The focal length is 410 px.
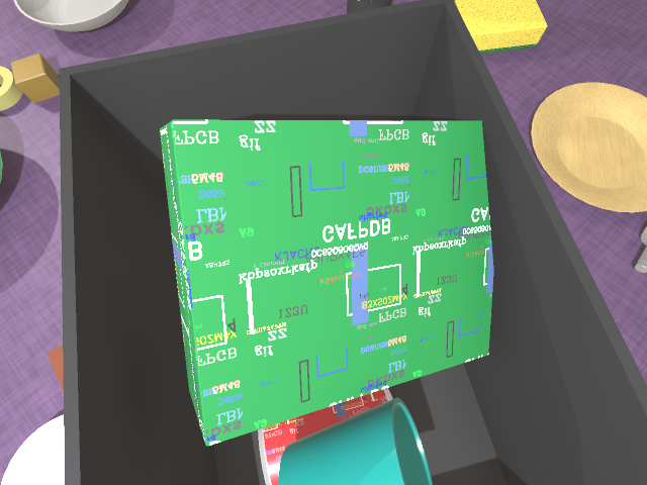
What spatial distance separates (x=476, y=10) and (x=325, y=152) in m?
0.439

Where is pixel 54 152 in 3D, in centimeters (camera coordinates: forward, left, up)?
(49.7, 32.5, 10.9)

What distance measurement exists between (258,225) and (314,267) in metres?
0.041

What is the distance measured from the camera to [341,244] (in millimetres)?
235

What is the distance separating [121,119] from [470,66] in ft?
0.807

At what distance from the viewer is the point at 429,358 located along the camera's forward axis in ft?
0.926

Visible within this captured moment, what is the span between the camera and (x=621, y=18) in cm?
56.5

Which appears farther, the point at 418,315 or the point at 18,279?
the point at 18,279

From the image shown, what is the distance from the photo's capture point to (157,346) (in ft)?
0.975

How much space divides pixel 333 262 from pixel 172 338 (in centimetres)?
17.4

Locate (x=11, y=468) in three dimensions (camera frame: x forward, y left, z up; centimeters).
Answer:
(34.9, 26.4, -19.1)

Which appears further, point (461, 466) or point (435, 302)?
point (461, 466)

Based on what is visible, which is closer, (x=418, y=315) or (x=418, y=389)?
(x=418, y=315)

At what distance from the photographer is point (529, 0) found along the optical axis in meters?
0.531

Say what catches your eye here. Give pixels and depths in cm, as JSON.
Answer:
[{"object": "box", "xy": [324, 260], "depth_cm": 23.2}, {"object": "plate", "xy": [595, 143], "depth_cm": 48.8}, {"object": "sponge", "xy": [502, 23], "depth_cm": 51.7}, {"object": "cube", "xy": [35, 78], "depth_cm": 49.6}]

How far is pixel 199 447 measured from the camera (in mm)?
338

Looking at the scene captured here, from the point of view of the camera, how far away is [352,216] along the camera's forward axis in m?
0.235

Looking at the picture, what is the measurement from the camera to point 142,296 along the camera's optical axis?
0.953ft
